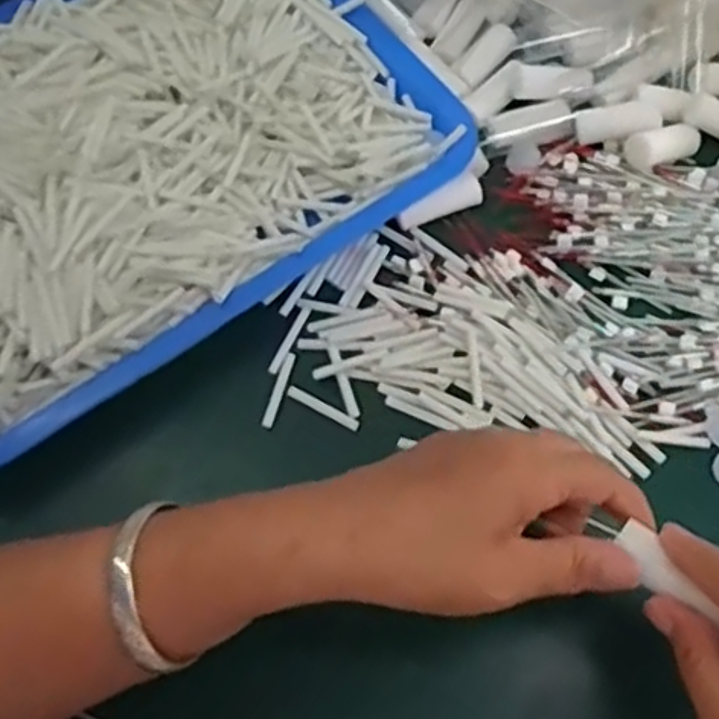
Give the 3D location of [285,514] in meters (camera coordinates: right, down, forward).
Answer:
(-0.025, 0.053, 0.334)

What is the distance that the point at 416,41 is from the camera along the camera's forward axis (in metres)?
0.527

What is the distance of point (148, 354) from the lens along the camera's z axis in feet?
1.479

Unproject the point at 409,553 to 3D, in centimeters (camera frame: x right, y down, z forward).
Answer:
(1.9, 6.6, 32.3)

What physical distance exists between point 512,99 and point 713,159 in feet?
0.416

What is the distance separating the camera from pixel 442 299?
1.558ft

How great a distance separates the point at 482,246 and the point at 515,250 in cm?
1.9

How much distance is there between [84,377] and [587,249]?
0.888 ft

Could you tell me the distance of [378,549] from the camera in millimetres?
321

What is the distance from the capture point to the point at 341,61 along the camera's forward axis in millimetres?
519

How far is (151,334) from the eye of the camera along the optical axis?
456 mm

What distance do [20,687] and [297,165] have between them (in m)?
0.286

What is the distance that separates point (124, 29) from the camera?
0.505 m

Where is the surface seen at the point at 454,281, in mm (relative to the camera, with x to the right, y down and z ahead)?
(53, -44, 482)

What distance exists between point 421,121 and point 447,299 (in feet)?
0.381

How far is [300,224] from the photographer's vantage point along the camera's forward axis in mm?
499

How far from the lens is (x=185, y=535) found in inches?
13.35

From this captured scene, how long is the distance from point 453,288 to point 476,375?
50 millimetres
